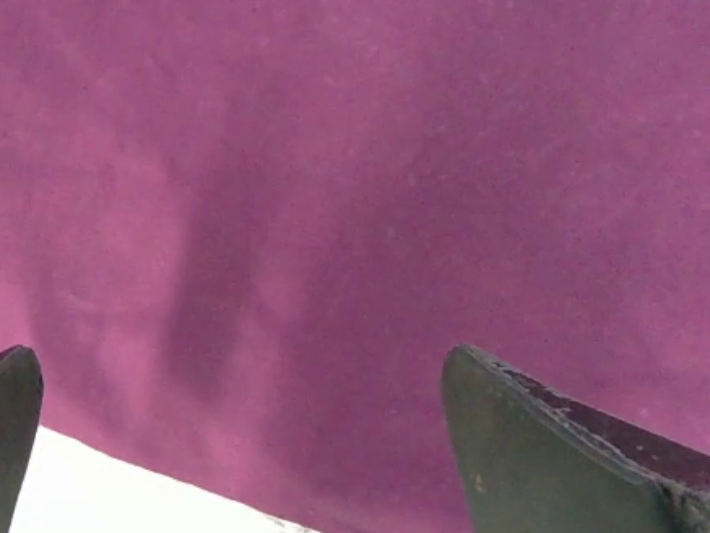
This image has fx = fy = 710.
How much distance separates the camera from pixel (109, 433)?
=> Roughly 9.9 in.
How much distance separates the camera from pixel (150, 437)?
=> Roughly 9.9 in.
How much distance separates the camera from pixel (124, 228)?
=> Roughly 10.1 in.
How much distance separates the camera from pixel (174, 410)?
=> Roughly 10.0 in.
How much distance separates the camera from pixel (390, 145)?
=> Roughly 10.3 in.
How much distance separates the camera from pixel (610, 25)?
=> Roughly 10.4 in.
